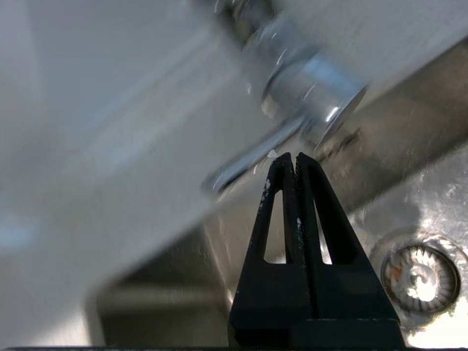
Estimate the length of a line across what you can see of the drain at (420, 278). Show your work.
Physical size ≈ 7.9 cm
Edge pixels: (420, 245), (420, 312)
Apparent size = 312 − 245 = 67 px
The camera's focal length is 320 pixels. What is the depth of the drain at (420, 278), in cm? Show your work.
Distance from the camera = focal length × physical size / apparent size = 320 × 7.9 / 67 = 37.7 cm
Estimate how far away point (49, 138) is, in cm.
28.5
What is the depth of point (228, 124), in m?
0.278
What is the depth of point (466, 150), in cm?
39.6
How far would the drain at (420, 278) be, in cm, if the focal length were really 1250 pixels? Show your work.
Distance from the camera = focal length × physical size / apparent size = 1250 × 7.9 / 67 = 147.4 cm
